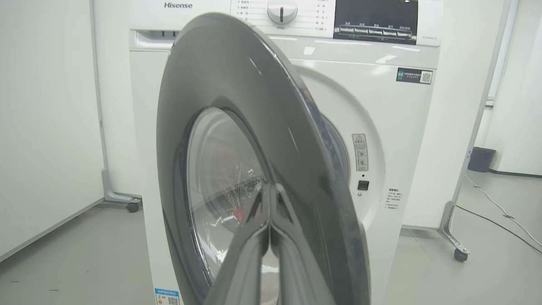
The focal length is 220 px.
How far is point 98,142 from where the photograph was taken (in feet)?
3.646

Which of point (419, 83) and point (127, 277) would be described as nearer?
point (419, 83)

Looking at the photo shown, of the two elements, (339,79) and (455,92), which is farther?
(455,92)

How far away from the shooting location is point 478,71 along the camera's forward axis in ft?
3.021

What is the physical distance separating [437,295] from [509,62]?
3.315 m

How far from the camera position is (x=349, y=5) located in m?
0.399

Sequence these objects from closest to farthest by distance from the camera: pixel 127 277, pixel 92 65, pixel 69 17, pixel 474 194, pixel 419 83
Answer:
pixel 419 83, pixel 127 277, pixel 69 17, pixel 92 65, pixel 474 194

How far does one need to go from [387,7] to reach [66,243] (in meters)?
1.331

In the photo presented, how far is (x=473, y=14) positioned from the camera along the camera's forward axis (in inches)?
34.26

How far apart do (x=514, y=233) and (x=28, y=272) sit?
2396 millimetres

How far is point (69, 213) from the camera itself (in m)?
0.960

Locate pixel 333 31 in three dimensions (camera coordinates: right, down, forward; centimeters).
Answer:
(11.2, -21.4, 40.5)

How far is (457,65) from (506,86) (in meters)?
2.709

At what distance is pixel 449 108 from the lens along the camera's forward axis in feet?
3.174

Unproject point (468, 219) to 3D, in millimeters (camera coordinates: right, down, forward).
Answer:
(1322, 443, 1409)

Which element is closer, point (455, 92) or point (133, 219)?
point (455, 92)

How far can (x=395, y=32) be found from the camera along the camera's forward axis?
0.395 m

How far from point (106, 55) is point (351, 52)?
1.138 m

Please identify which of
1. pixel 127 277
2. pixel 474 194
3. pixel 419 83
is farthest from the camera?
pixel 474 194

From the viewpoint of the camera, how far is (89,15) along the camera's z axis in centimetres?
98.4

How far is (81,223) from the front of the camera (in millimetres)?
1040

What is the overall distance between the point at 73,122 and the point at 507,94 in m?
4.109

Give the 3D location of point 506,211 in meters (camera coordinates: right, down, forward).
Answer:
(1.755, 0.437, 1.542)
